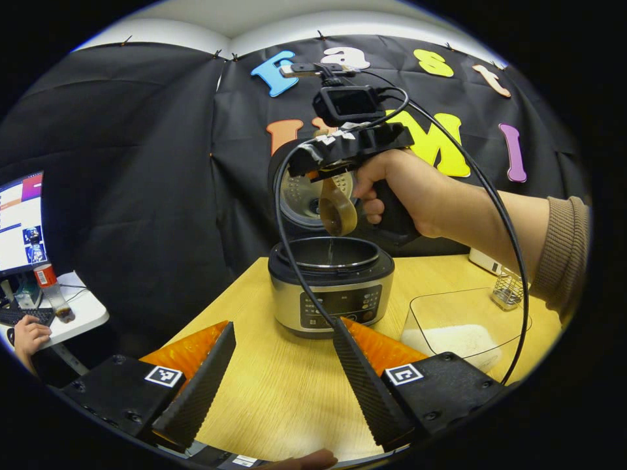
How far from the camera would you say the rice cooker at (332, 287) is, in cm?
The camera is 28.0 centimetres from the rice cooker at (332, 287).
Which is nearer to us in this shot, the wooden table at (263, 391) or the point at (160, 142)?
The nearer one is the wooden table at (263, 391).
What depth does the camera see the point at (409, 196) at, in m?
It's roughly 0.168 metres from the lens.
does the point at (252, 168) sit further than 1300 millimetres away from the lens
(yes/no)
No
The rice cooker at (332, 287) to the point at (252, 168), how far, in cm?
About 65.9 centimetres, straight-line.
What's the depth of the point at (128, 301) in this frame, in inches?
19.9 inches, roughly.
